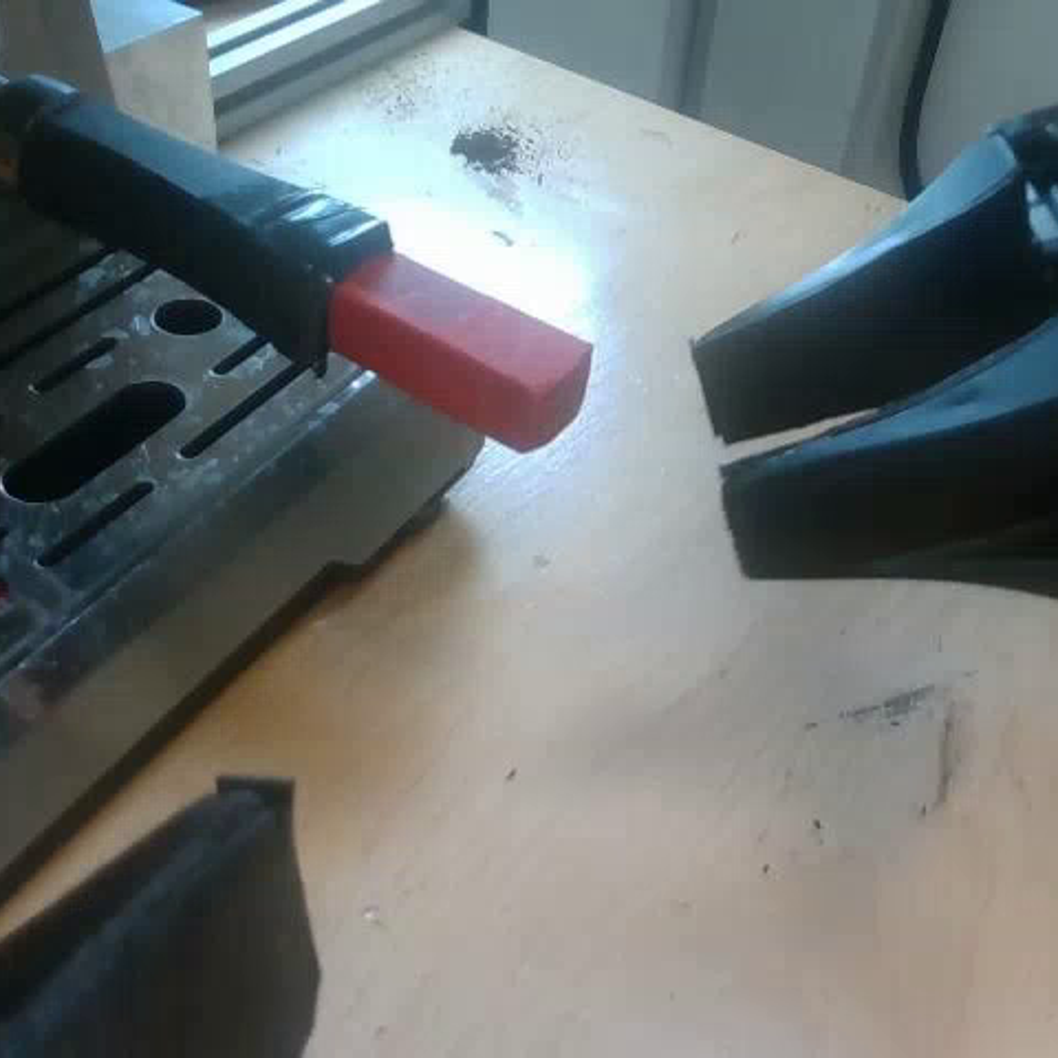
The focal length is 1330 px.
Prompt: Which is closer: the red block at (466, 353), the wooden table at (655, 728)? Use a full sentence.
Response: The red block at (466, 353) and the wooden table at (655, 728) differ in depth, and the closer of them is the red block.

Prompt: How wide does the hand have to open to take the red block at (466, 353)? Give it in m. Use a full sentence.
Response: Measured across, the red block at (466, 353) comes to 0.024 meters.

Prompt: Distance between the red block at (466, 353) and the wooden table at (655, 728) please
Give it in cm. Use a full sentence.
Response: Taking depth into account, the red block at (466, 353) and the wooden table at (655, 728) are 16.6 centimeters apart.

